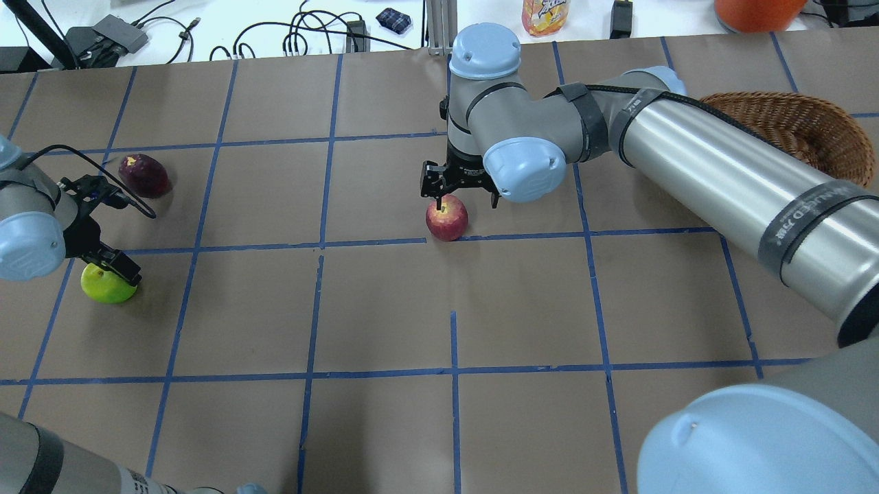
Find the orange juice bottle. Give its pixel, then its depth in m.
(540, 18), 1.147 m
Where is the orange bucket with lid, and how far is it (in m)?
(741, 16), 1.109 m
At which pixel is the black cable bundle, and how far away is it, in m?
(355, 29), 1.182 m
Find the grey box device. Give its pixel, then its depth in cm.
(130, 38), 122.8 cm
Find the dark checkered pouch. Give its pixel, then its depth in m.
(397, 22), 1.210 m
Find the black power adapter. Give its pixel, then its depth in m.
(621, 12), 1.175 m
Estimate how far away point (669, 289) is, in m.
0.827
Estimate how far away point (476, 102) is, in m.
0.518
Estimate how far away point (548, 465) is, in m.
0.718
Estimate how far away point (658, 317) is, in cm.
80.3
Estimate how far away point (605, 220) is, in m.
0.882
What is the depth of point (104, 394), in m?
0.801
